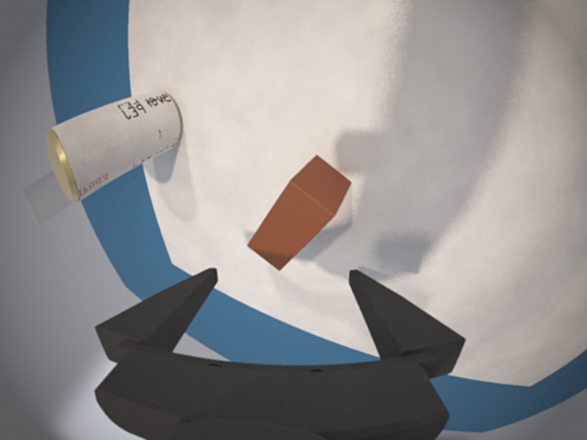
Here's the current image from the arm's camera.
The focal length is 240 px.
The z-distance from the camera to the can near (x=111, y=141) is 13.7 cm.
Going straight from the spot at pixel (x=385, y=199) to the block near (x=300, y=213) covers 6.8 cm.
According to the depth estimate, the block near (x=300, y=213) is 14.2 cm from the camera.
